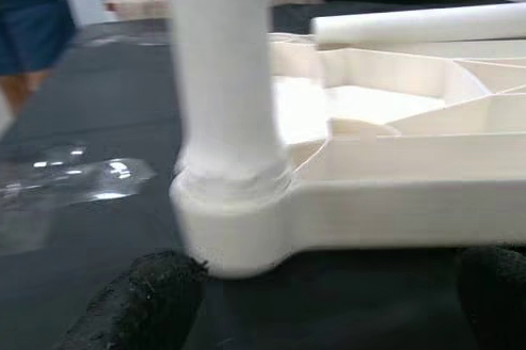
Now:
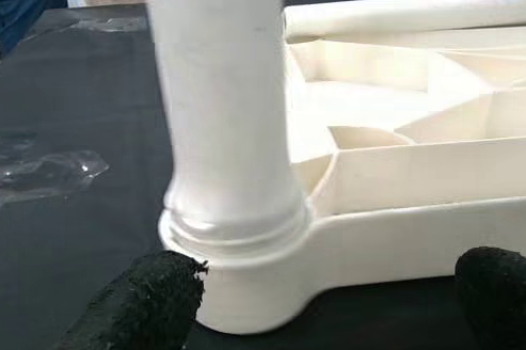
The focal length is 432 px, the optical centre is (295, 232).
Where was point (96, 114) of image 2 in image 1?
[138, 123]
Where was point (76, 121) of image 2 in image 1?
[120, 129]
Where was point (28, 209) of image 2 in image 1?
[84, 211]
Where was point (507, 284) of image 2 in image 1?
on the gripper
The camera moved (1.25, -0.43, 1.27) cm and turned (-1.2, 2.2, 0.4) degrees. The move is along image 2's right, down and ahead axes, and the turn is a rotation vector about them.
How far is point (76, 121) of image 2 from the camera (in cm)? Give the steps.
Match in image 1: (120, 129)
Lens distortion: small
Corrected for the turn = (120, 129) rotated by (1.2, -2.2, -0.4) degrees = (99, 119)
Parallax in x = 99 - 76 = 23 px
Pixels from centre = 99 - 295 = -196 px
Depth = (focal length × move right - pixels from centre × move ahead) / parallax = (432 × 1.25 - (-196) × 1.27) / 23 = (540 - (-248.92)) / 23 = 788.92 / 23 = 34.3 cm
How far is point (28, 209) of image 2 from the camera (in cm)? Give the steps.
Match in image 1: (84, 211)
Lens distortion: small
Corrected for the turn = (84, 211) rotated by (1.2, -2.2, -0.4) degrees = (63, 203)
Parallax in x = 63 - 28 = 35 px
Pixels from centre = 63 - 295 = -232 px
Depth = (focal length × move right - pixels from centre × move ahead) / parallax = (432 × 1.25 - (-232) × 1.27) / 35 = (540 - (-294.64)) / 35 = 834.64 / 35 = 23.8 cm
